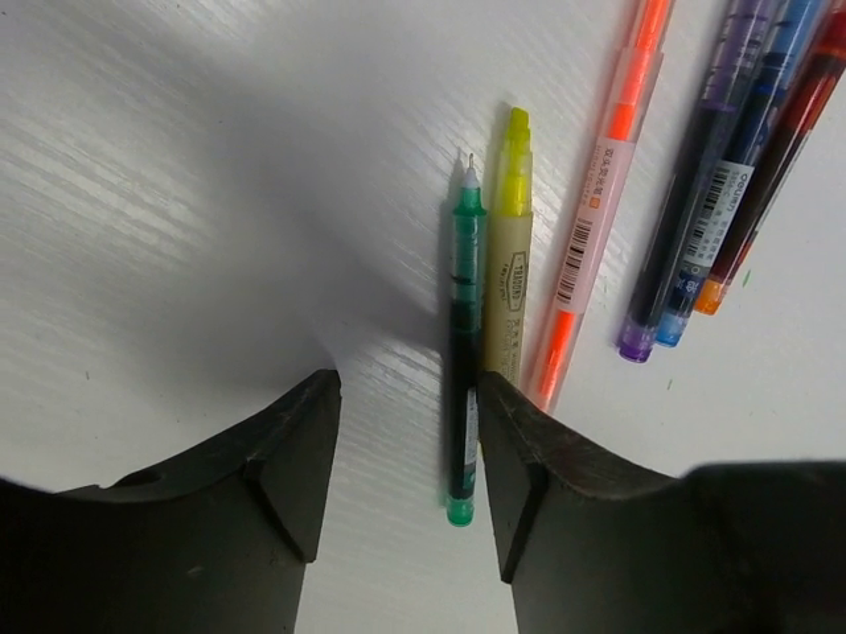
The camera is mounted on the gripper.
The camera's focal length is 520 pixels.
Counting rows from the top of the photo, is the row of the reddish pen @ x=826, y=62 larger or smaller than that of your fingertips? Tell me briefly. The row number is smaller for the reddish pen @ x=826, y=62.
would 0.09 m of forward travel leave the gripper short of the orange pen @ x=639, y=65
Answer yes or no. no
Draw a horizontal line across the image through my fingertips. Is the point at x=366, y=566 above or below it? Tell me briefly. In the image, the point at x=366, y=566 is below the fingertips.
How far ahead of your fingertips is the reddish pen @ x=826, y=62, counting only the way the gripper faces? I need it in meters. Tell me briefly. Roughly 0.056 m.
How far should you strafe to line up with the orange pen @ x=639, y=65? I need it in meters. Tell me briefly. About 0.058 m to the right, I think.
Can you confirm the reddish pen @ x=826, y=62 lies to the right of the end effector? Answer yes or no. yes
